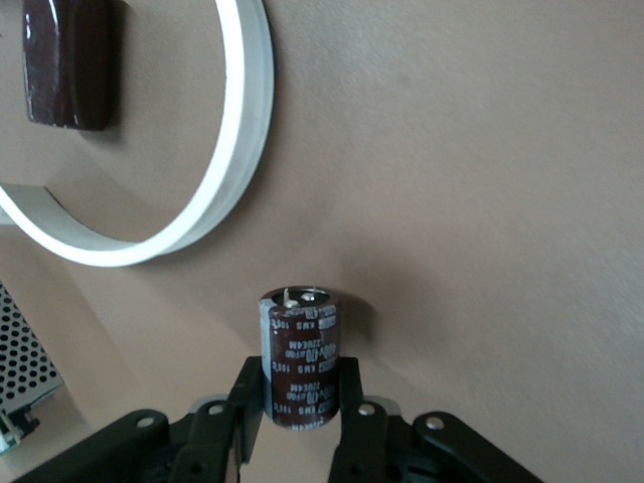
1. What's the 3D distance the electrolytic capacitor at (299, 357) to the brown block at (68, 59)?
15.6 cm or so.
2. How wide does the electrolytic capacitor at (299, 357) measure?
Something like 2.7 cm.
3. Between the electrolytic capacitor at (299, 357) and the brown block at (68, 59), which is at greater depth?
It's the brown block.
